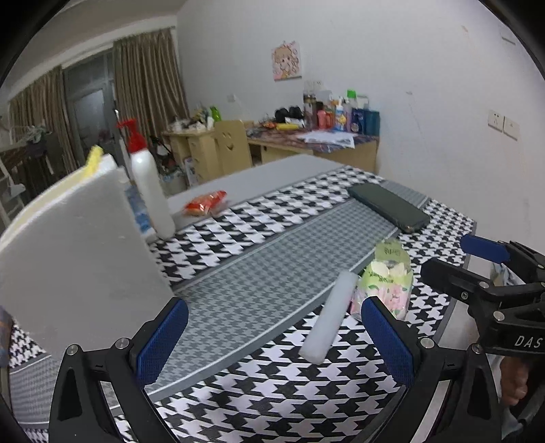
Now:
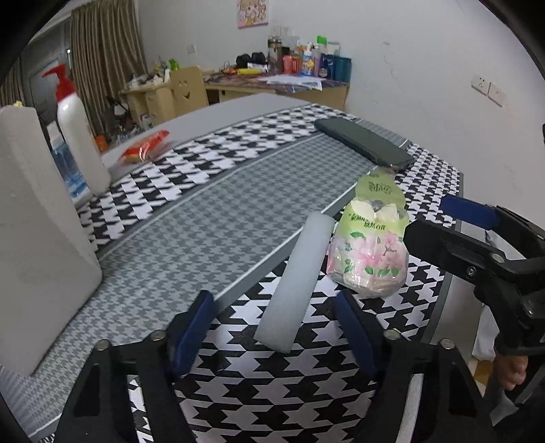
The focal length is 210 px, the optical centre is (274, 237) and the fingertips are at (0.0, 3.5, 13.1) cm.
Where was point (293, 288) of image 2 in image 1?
[327, 321]
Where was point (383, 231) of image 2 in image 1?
[391, 284]
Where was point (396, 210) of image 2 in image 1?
[403, 267]
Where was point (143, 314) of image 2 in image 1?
[214, 336]
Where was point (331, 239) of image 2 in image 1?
[355, 290]
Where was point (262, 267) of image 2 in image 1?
[306, 308]
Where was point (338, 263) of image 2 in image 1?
[358, 307]
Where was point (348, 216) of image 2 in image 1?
[368, 273]
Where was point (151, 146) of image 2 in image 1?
[212, 204]
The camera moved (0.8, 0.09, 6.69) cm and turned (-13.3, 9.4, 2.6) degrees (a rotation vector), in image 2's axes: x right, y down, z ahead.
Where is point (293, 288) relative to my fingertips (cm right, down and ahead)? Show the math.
Match in image 1: (327, 321)
Lens distortion: too large to triangulate
Estimated depth ≈ 12.6 cm
Right of the camera = (x − centre x) × depth / focal length = (293 − 274) × 12.6 / 210 = 1.1 cm
Down from the camera = (y − centre y) × depth / focal length = (288 − 237) × 12.6 / 210 = 3.1 cm
From the fingertips = (right, down, depth) − fingertips = (1.1, 3.1, 12.6) − (0.0, 3.5, 13.1) = (1.1, -0.4, -0.5) cm
Would closing now pinch that exact spot? yes
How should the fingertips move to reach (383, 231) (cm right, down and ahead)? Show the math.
Match in image 1: (391, 284)
Lens distortion: too large to triangulate
Estimated depth ≈ 13.4 cm
Right of the camera ≈ 7.7 cm
Down from the camera ≈ -0.4 cm
From the fingertips = (right, down, depth) − fingertips = (7.7, -0.4, 13.4) − (0.0, 3.5, 13.1) = (7.7, -3.9, 0.3) cm
Would closing now pinch that exact spot? no
